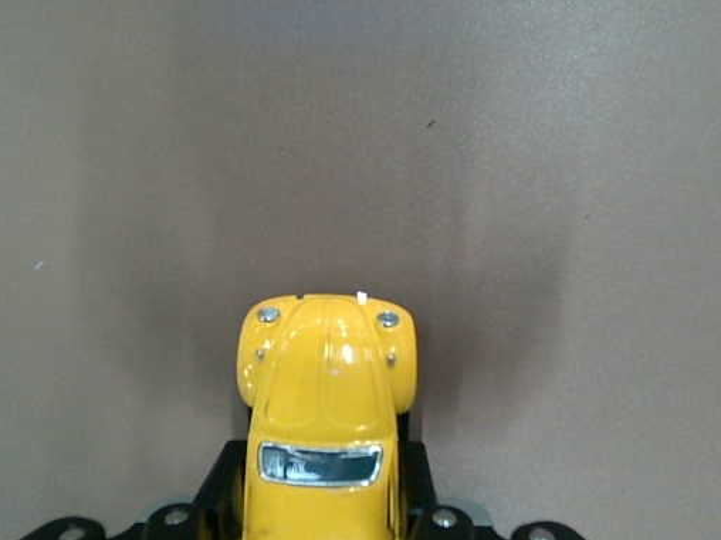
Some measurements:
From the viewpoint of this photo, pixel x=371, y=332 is 13.8 cm away.
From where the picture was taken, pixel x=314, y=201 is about 14.9 cm away.
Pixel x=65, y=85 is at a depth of 15.3 cm.
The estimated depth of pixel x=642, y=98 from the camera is 13.7 cm.
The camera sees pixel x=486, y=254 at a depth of 14.5 cm.
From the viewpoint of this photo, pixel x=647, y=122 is 13.8 cm away.
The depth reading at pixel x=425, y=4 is 14.1 cm.
